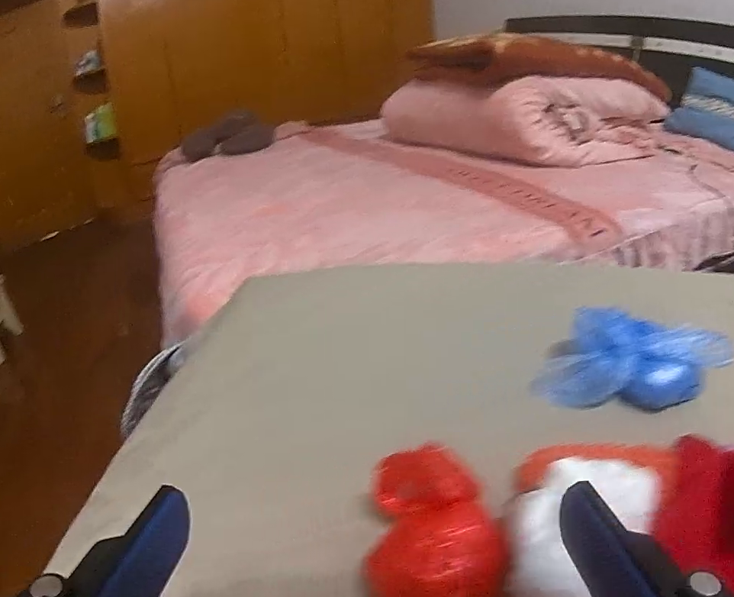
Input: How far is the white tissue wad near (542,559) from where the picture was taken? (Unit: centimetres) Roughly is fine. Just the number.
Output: 13
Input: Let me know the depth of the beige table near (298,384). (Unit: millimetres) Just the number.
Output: 313
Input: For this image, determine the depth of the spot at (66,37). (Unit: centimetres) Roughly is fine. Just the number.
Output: 229
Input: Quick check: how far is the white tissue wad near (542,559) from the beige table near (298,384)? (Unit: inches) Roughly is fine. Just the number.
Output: 8
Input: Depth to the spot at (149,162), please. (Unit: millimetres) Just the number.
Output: 2722
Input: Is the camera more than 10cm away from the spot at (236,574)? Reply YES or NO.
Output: YES
